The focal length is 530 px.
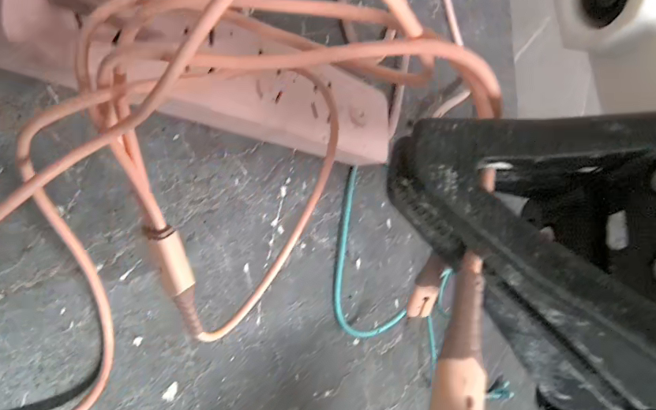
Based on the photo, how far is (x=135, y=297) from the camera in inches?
8.71

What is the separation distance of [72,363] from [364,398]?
20.1cm

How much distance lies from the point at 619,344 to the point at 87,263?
18.0cm

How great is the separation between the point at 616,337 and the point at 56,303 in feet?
0.59

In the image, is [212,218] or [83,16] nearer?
[83,16]

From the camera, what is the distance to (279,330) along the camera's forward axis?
0.29 metres

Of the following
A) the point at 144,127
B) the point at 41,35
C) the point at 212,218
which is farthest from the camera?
the point at 212,218

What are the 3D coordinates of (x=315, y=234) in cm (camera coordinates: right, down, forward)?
(-0.7, 1.6, 32.1)

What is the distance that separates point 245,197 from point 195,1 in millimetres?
124

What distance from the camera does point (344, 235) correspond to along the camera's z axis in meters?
0.34

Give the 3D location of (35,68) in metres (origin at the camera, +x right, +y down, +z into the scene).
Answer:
(-0.097, -0.043, 0.182)

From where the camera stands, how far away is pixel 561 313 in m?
0.10

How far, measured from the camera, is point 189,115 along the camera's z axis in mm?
237

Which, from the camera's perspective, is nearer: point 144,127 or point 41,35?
point 41,35

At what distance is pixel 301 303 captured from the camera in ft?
1.00

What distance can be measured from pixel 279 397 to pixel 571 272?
0.22 m

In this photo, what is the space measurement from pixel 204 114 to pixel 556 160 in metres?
0.16

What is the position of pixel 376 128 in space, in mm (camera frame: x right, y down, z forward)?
(31, -46, 332)

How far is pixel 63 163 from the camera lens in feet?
0.59

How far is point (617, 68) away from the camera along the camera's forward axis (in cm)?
16.2

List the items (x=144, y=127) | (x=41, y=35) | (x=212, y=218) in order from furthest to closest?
1. (x=212, y=218)
2. (x=144, y=127)
3. (x=41, y=35)

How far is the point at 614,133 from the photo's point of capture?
0.380 ft
